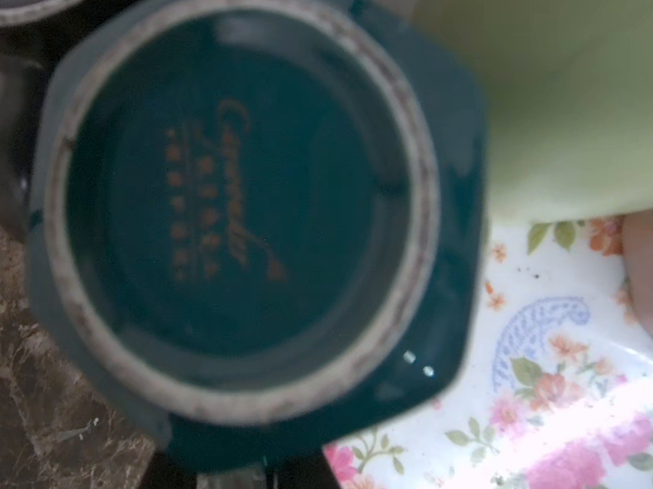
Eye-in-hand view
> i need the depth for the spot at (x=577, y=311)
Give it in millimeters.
Somewhere near 160 millimeters.
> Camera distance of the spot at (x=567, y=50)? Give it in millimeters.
About 67 millimeters from the camera.
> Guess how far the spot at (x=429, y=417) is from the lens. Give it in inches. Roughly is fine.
The spot at (x=429, y=417) sits about 6 inches away.
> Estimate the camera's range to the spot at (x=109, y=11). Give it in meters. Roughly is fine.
The camera is 0.06 meters from the spot at (x=109, y=11).
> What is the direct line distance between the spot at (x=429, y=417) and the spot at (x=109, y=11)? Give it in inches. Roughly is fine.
It's about 6 inches.
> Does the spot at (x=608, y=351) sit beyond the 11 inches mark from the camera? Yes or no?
no
